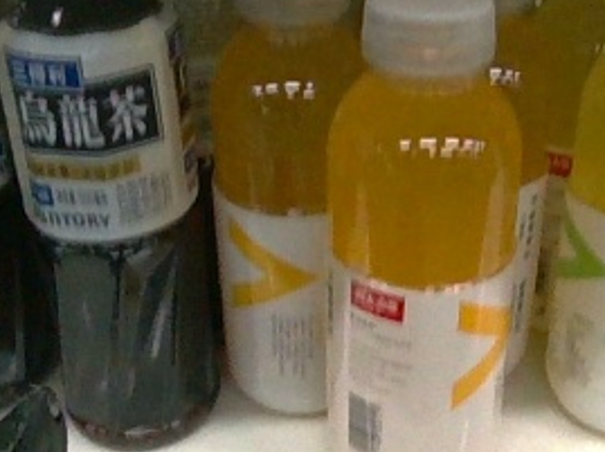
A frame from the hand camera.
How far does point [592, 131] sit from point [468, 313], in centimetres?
It's about 8.2 centimetres.
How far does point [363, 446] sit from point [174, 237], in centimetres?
It's about 9.9 centimetres.
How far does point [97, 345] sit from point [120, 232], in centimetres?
It's about 4.9 centimetres.
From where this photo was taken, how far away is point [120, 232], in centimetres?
It's roughly 30.5 centimetres from the lens.
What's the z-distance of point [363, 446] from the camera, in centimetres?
It's roughly 31.4 centimetres from the lens.
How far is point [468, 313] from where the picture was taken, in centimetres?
Maybe 28.0 centimetres.
